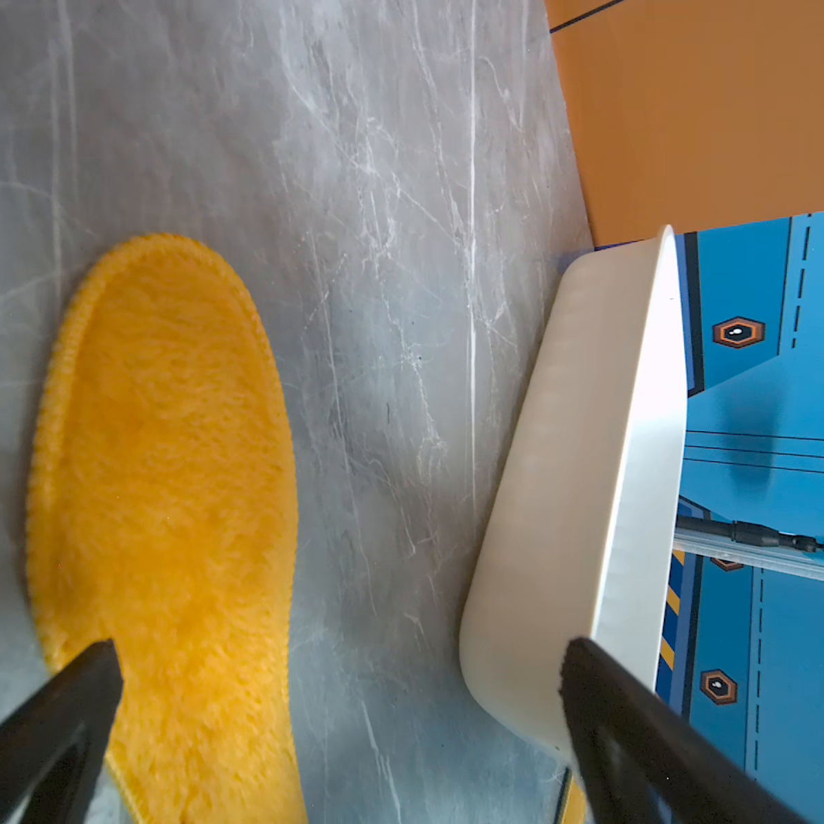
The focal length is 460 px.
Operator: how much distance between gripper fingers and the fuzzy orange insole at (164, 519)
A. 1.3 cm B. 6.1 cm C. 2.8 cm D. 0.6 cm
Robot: B. 6.1 cm
